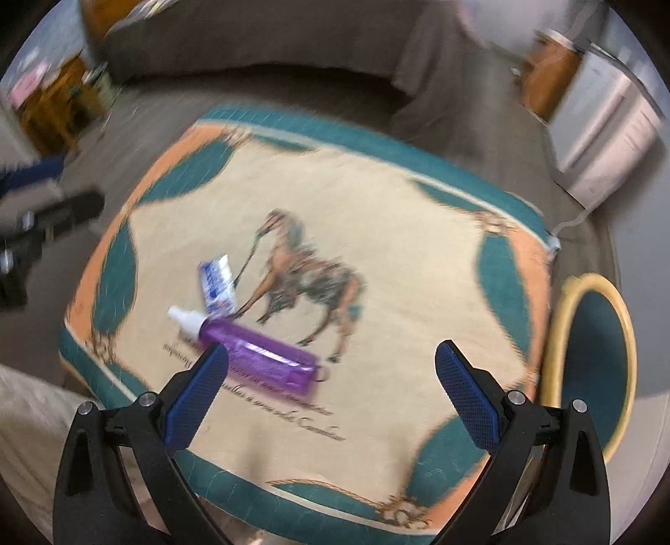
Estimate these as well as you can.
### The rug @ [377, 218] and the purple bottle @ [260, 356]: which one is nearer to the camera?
the purple bottle

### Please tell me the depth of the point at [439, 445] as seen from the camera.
16.0 centimeters

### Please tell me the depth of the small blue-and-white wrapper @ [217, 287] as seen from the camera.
20.6 centimeters

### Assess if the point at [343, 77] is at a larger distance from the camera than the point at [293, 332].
yes

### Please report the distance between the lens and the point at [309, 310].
21.2 centimeters

